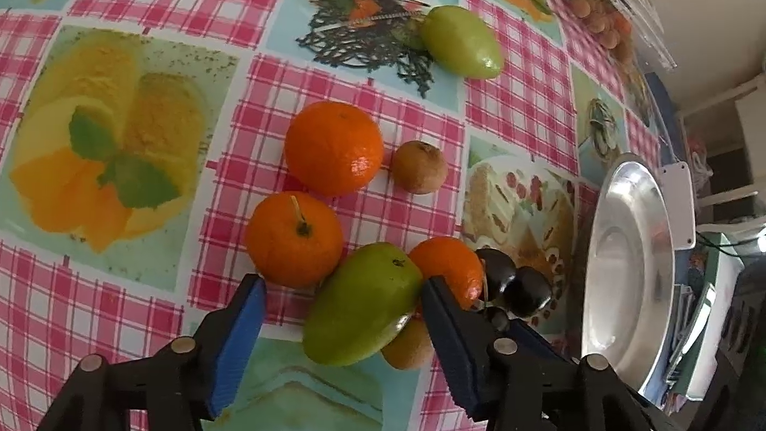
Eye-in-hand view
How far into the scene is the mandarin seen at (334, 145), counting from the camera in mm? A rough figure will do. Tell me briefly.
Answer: Approximately 125 mm.
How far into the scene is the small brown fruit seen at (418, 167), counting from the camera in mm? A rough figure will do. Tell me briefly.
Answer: Approximately 146 mm.
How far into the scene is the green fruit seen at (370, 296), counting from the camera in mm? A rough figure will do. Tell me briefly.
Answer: Approximately 114 mm.
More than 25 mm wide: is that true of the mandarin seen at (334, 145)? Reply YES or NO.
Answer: YES
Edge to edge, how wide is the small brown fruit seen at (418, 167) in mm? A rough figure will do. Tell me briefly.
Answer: Something like 27 mm.
